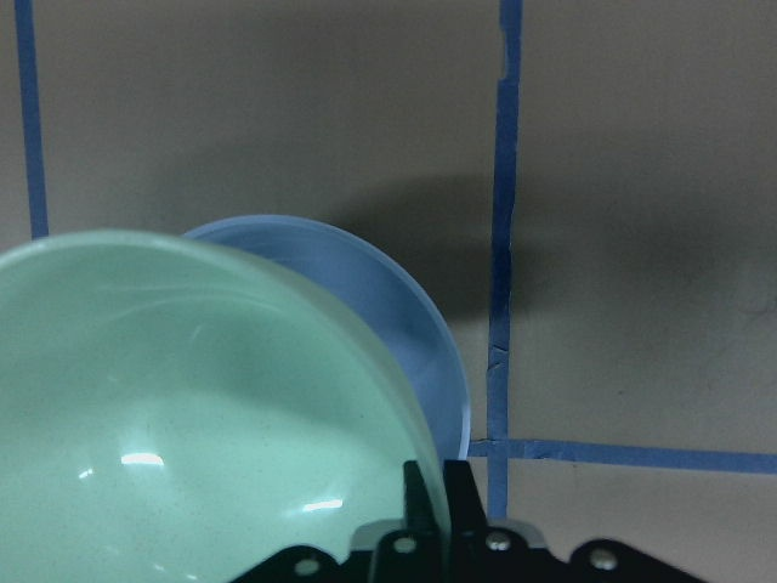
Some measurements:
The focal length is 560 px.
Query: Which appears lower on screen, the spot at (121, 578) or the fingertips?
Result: The spot at (121, 578)
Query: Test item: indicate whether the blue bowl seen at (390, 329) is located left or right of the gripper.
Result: Left
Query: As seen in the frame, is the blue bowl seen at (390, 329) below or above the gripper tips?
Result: Above
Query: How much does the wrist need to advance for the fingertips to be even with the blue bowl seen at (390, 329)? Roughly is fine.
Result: About 10 cm
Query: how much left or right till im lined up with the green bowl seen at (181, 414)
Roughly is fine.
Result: 8 cm to the left
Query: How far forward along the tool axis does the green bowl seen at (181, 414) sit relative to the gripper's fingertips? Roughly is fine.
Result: About 3 cm
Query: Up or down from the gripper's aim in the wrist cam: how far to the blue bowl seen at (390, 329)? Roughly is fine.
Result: 3 cm up
